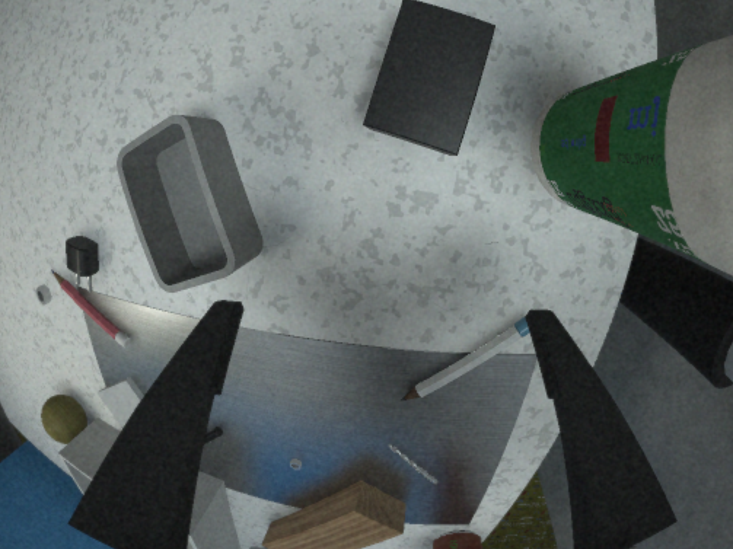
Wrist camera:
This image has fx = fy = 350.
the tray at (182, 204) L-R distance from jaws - Left 13 cm.
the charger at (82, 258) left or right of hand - Left.
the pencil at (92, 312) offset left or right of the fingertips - Left 26 cm.
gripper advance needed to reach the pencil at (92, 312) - 7 cm.
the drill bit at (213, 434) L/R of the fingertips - Left.
